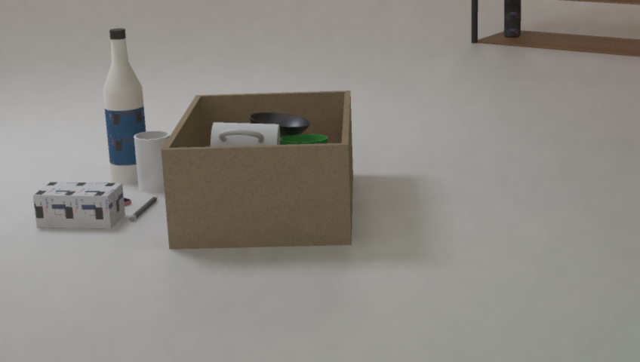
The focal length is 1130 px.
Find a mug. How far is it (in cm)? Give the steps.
Location: (150, 160)
Endpoints: (152, 131), (152, 192)
Size in the image = 192 - 131 = 61 px
Actual size ≈ 12.4 cm
Depth = focal length · actual size / size in the image = 1130 · 12.4 / 61 = 229.7 cm
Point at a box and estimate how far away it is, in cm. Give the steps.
Location: (79, 205)
Endpoints: (34, 205), (124, 205)
Size in the image = 124 - 34 = 90 px
Actual size ≈ 15.5 cm
Depth = focal length · actual size / size in the image = 1130 · 15.5 / 90 = 194.6 cm
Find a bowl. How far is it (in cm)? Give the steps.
Location: (284, 121)
Endpoints: (250, 120), (307, 128)
Size in the image = √((307 - 250)² + (128 - 120)²) = 58 px
Actual size ≈ 10.1 cm
Depth = focal length · actual size / size in the image = 1130 · 10.1 / 58 = 196.8 cm
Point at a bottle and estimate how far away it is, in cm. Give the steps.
Location: (122, 111)
Endpoints: (117, 29), (131, 184)
Size in the image = √((131 - 117)² + (184 - 29)²) = 156 px
Actual size ≈ 30.2 cm
Depth = focal length · actual size / size in the image = 1130 · 30.2 / 156 = 218.8 cm
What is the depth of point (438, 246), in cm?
182.4
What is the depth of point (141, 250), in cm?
186.0
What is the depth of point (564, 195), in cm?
205.3
